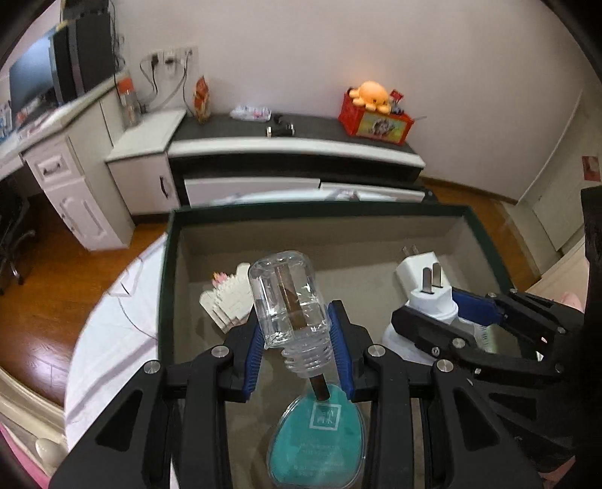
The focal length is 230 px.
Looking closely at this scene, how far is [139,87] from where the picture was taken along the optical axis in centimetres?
73.1

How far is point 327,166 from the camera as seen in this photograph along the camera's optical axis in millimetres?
951

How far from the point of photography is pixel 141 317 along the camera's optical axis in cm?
14.5

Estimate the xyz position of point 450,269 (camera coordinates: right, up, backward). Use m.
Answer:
(0.170, -0.024, -0.212)

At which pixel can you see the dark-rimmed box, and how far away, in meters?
(166, 286), 0.114 meters

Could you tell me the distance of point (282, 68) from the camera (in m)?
0.852

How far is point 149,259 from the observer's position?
17.5cm

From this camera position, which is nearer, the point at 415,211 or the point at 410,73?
the point at 415,211

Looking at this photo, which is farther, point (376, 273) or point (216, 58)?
point (216, 58)

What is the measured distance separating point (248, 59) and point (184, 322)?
1127mm

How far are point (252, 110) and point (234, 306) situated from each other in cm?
111.6

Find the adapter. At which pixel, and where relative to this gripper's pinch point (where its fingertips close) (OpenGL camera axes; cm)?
(431,297), offset (8.0, 0.5, 1.3)

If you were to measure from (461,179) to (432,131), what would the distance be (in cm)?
70.1

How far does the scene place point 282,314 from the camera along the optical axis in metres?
0.091

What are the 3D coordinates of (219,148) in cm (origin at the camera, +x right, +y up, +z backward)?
(-29.2, 38.0, -80.0)

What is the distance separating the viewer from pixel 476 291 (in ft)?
0.612

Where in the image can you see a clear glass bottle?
(288, 297)

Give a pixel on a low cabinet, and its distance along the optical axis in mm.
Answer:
[294,151], 861 mm

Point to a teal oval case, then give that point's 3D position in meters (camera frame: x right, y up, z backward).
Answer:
(318, 440), at (0.012, -0.102, -0.091)

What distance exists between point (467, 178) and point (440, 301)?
2.165 meters

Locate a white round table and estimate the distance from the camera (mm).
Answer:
(113, 331), 133 mm

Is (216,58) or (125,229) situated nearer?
(216,58)

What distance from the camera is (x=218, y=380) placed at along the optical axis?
0.214 feet
